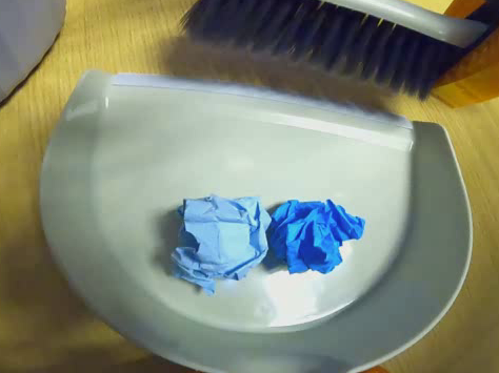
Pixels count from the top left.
Can you estimate how wide the dark blue paper ball @ (311, 234) actually is?
0.04 meters
Report the point-to-point distance between the grey dustpan @ (139, 190) and the small broom @ (330, 17).
0.13 meters
Estimate the distance between the camera and the dark blue paper ball @ (311, 234).
0.14 meters
